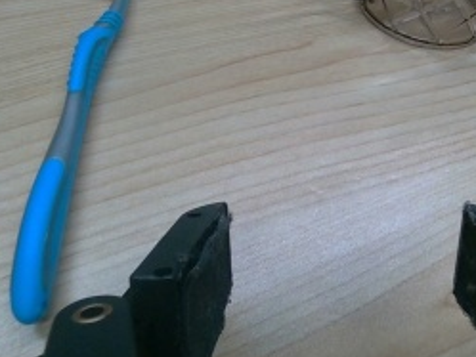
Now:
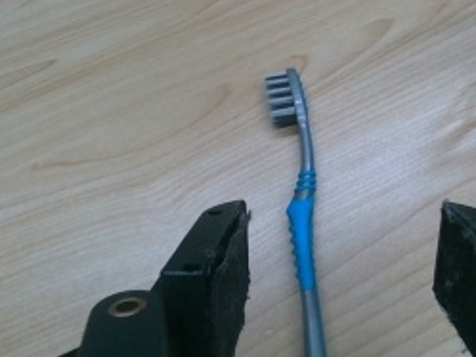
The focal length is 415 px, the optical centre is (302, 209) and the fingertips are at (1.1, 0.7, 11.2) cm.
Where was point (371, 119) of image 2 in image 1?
[199, 0]
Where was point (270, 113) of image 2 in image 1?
out of view
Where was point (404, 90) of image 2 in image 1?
out of view
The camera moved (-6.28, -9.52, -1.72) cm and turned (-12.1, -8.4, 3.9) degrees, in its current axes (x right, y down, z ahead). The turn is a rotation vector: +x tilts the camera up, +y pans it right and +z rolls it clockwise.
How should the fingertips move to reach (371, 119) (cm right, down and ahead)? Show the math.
In image 1: (199, 0)
Lens distortion: small
Corrected for the turn = (199, 0) rotated by (12.1, 8.4, -3.9) degrees = (234, -109)
Disparity in y = -109 - 119 = -228 px
Pixels from centre = -109 - 209 = -318 px
Depth = (focal length * move down - pixels from centre * move ahead) / disparity = (415 * (-9.52) - (-318) * (-1.72)) / (-228) = (-3950.8 - 546.96) / (-228) = -4497.76 / (-228) = 19.7 cm
Right of the camera = (x - centre x) * depth / focal length = (371 - 302) * 19.7 / 415 = 3.3 cm
Down from the camera = (y - centre y) * depth / focal length = (119 - 209) * 19.7 / 415 = -4.3 cm
Offset = (right, down, depth) - fingertips = (3.3, -4.3, 19.7) - (1.1, 0.7, 11.2) = (2.2, -5.0, 8.5) cm
Would the fingertips close on that exact spot? no
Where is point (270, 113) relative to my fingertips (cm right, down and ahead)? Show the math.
In image 1: out of view, so can't triangulate
Depth ≈ 19.8 cm
Right of the camera = (x - centre x) * depth / focal length = (270 - 302) * 19.8 / 415 = -1.5 cm
Down from the camera = (y - centre y) * depth / focal length = (113 - 209) * 19.8 / 415 = -4.6 cm
Offset = (right, down, depth) - fingertips = (-1.5, -4.6, 19.8) - (1.1, 0.7, 11.2) = (-2.6, -5.3, 8.6) cm
Would the fingertips close on that exact spot? no
